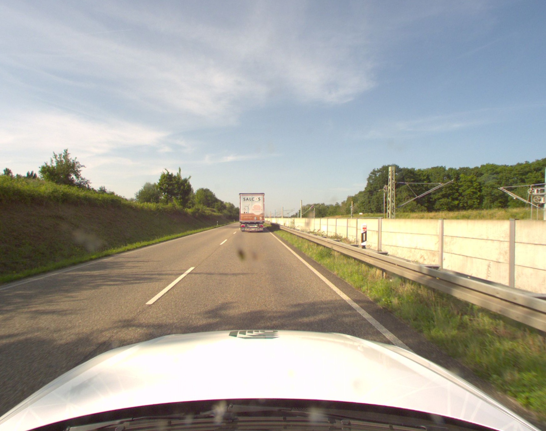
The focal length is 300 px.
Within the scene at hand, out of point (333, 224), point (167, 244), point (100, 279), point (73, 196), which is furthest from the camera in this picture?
point (333, 224)

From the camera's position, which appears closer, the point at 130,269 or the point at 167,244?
the point at 130,269

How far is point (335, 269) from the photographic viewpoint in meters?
8.30

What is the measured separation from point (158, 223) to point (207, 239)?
1274 cm

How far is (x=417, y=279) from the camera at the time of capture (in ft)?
17.3

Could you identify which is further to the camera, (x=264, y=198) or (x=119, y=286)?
(x=264, y=198)

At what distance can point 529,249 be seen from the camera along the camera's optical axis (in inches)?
537

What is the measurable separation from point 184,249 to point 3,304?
9308 mm

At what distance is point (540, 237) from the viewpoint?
13138 mm

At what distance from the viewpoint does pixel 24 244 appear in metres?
11.3

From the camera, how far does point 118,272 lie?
8076 mm

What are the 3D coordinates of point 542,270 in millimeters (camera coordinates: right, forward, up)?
(10819, 13065, -2206)

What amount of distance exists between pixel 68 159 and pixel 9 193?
2987cm

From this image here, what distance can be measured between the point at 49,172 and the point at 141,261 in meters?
33.3

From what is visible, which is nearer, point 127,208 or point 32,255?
point 32,255

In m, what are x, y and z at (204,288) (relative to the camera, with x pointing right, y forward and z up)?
(-1.51, 6.37, -1.57)

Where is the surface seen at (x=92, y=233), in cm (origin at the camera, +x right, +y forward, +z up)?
(-1074, 1680, -107)

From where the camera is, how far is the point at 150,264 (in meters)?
9.58

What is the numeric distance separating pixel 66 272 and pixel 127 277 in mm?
2267

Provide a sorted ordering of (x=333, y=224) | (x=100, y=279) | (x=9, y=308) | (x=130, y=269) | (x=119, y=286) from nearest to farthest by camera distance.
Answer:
1. (x=9, y=308)
2. (x=119, y=286)
3. (x=100, y=279)
4. (x=130, y=269)
5. (x=333, y=224)

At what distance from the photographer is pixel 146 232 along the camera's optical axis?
24.3 m

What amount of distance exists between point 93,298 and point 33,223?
442 inches

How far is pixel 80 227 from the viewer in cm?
1653
